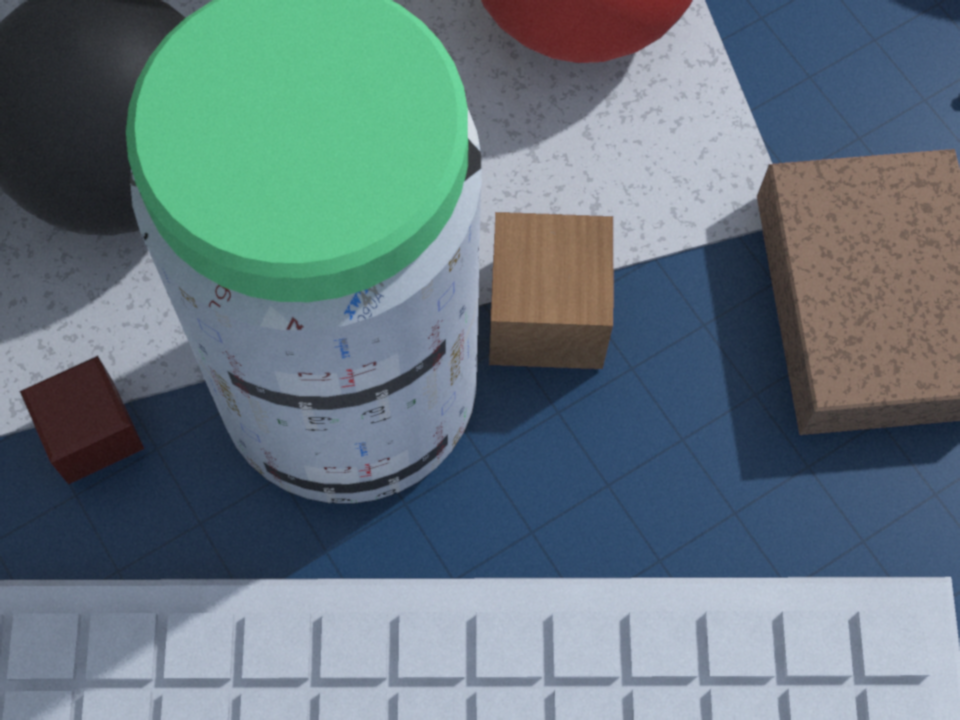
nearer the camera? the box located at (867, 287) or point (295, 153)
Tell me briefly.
point (295, 153)

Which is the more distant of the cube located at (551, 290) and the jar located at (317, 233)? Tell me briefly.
Looks like the cube.

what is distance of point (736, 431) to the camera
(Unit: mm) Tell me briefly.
About 419 mm from the camera.

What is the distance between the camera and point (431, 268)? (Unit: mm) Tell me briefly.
297 mm from the camera.

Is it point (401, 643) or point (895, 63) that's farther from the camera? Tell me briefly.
point (895, 63)

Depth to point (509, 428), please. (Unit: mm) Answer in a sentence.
It's 419 mm away.

